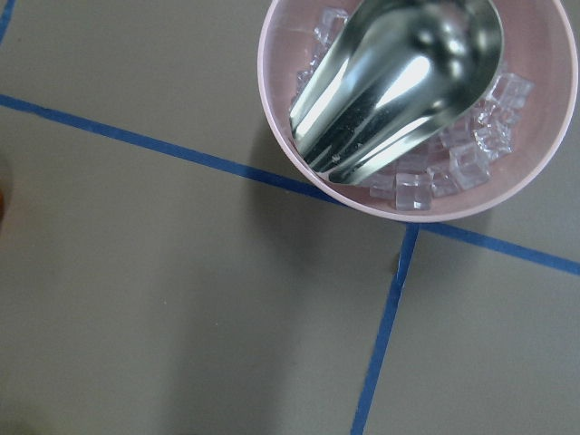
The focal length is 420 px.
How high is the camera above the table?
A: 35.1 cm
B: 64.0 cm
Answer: A: 35.1 cm
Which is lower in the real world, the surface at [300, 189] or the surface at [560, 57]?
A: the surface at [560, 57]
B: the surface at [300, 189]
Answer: B: the surface at [300, 189]
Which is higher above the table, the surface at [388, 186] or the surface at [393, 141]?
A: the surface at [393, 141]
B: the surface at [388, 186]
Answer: A: the surface at [393, 141]
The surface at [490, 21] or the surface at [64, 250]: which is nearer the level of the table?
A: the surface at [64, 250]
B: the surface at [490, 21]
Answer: A: the surface at [64, 250]
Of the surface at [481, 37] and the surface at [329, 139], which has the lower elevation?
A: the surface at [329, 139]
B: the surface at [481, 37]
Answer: A: the surface at [329, 139]
